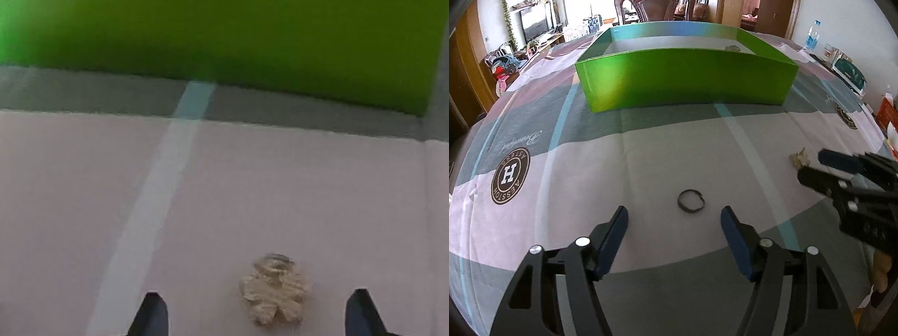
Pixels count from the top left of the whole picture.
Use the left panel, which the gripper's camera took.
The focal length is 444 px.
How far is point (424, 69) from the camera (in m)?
0.171
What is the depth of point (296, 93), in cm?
20.6
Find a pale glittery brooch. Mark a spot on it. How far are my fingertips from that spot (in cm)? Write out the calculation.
Where the fingertips would meet: pixel (263, 312), depth: about 12.9 cm
Pale glittery brooch: pixel (275, 289), depth: about 14.5 cm
Forward = object depth - fingertip depth = 14.5 - 12.9 = 1.6 cm
Right of the fingertips: about 0.4 cm
Down from the fingertips: about -0.4 cm
Distance = sqrt(forward^2 + right^2 + down^2) = sqrt(1.6^2 + 0.4^2 + (-0.4)^2) = 1.7 cm
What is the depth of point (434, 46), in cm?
16.0
